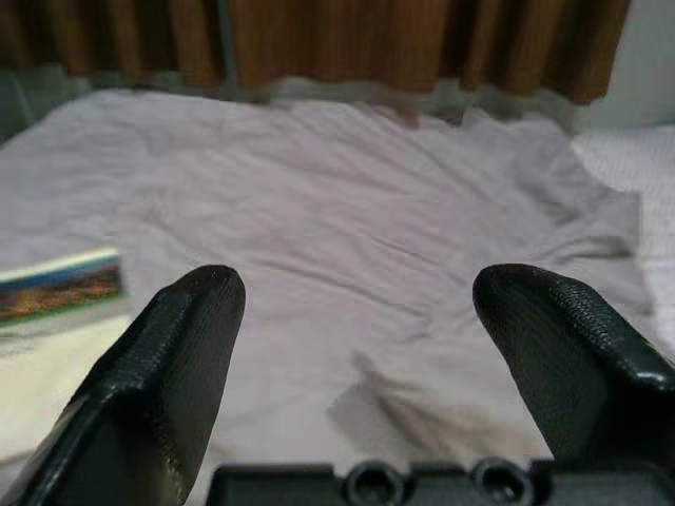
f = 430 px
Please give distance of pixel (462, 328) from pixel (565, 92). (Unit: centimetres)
87.3

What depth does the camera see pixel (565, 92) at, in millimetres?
1064

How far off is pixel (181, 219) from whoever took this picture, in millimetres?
677

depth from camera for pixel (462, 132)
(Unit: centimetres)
106.3

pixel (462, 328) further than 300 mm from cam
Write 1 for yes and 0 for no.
1

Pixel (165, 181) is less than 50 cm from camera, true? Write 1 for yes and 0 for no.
0

